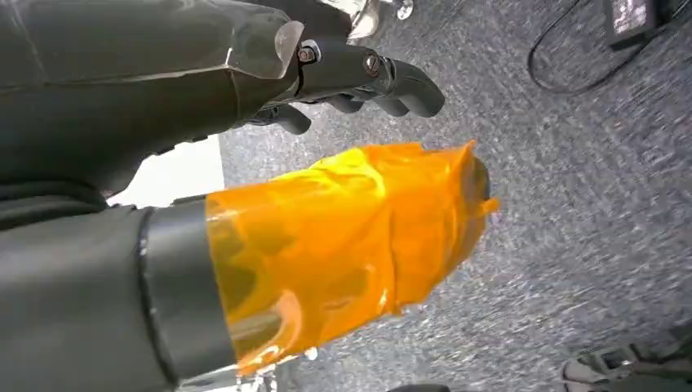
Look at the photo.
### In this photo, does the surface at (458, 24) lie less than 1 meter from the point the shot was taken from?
yes

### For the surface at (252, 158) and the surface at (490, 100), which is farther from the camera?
the surface at (252, 158)

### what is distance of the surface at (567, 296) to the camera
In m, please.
0.500 meters

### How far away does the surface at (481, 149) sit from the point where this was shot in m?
0.622 meters

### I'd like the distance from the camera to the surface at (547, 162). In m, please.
0.536 meters

